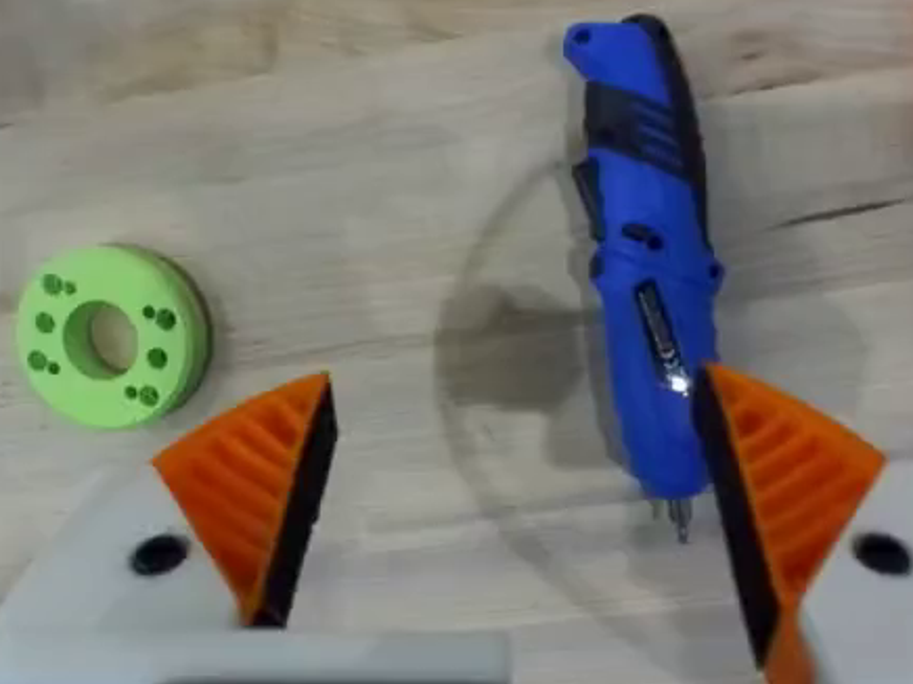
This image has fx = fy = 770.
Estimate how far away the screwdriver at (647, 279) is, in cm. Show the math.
Physical size: about 5.5 cm
Edges: (596, 287), (722, 268)
Size in pixels = sqrt((722 - 596)^2 + (287 - 268)^2) = 127 px
Distance = focal length * physical size / size in pixels = 770 * 5.5 / 127 = 33.3 cm
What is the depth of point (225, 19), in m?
0.358
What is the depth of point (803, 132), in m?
0.343
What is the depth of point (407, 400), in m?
0.376
